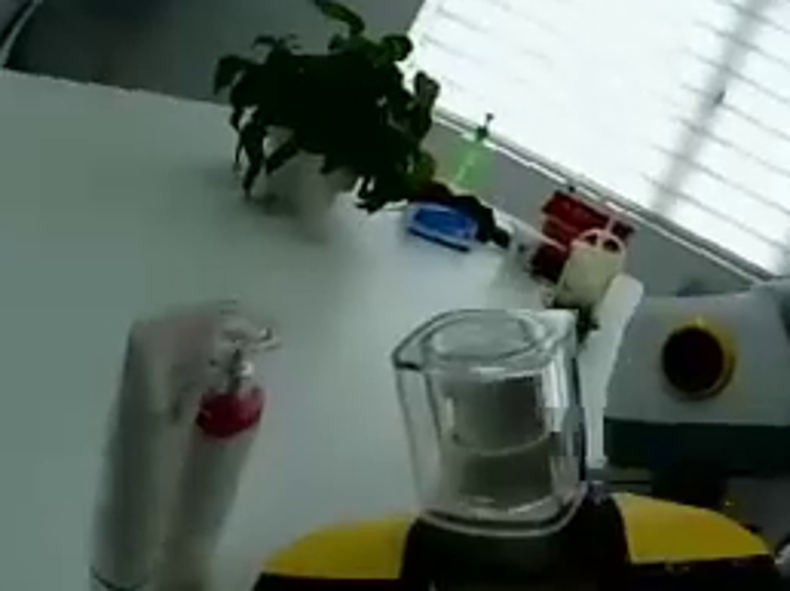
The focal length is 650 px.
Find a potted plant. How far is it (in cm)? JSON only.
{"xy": [329, 120], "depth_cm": 93.3}
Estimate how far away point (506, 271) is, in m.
1.33
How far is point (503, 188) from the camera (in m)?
2.53
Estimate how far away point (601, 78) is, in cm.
247.1
